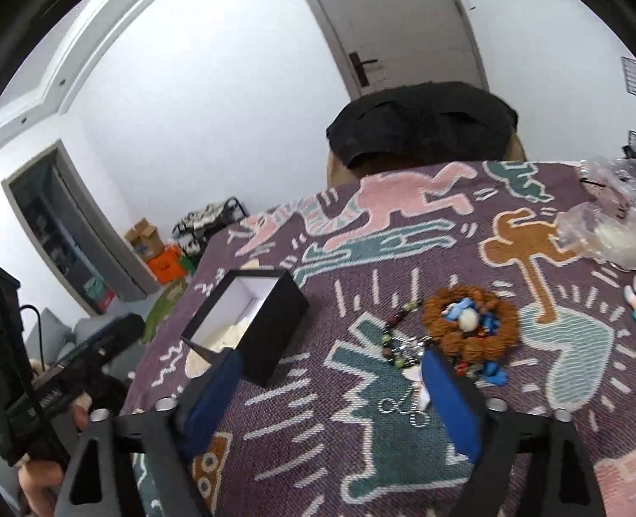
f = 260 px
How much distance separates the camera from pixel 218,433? 8.4 inches
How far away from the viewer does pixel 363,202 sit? 17.3 inches
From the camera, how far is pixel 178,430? 2.3 inches
